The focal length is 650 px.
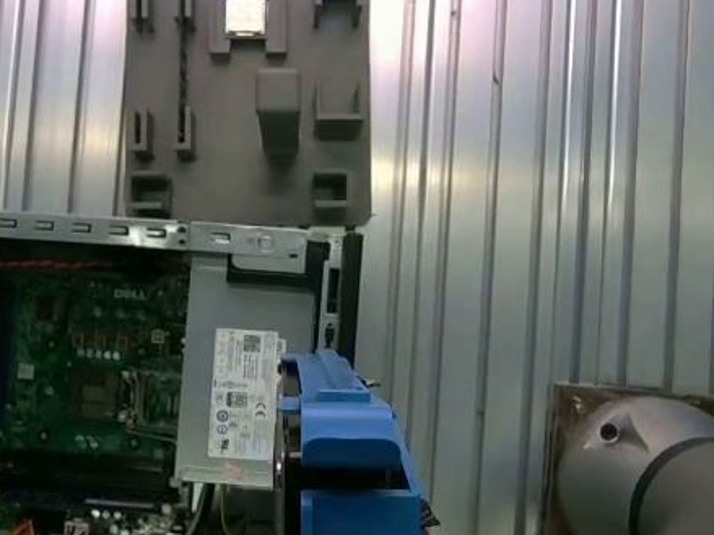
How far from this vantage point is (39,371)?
50.4cm

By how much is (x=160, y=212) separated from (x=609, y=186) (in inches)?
15.02

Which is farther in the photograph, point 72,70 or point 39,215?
point 72,70

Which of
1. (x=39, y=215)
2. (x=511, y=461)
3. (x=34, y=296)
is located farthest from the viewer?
(x=511, y=461)

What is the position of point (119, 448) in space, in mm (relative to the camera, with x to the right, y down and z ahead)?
(-194, 148, 506)

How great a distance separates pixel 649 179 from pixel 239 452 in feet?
1.387

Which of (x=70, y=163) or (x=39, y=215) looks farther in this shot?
(x=70, y=163)

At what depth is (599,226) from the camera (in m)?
0.575

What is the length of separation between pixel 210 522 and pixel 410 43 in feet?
1.445

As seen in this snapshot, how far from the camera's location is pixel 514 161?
57.1 centimetres

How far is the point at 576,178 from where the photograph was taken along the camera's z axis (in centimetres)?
57.5

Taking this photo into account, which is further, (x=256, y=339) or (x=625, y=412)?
(x=625, y=412)

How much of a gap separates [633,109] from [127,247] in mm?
449

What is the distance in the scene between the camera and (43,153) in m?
0.531

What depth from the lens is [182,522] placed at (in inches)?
19.98

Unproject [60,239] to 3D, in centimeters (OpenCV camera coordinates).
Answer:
(-17.3, -1.6, 36.2)

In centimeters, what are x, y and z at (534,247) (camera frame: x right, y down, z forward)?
(15.0, -1.6, 57.0)

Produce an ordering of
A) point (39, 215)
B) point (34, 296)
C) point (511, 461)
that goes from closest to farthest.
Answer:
point (39, 215) < point (34, 296) < point (511, 461)

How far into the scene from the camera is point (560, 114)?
577 millimetres

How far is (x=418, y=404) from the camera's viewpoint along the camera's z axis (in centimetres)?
55.1

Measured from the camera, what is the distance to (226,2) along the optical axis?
21.08 inches

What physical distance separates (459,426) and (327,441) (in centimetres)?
45.8

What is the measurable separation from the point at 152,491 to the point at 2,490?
121 millimetres
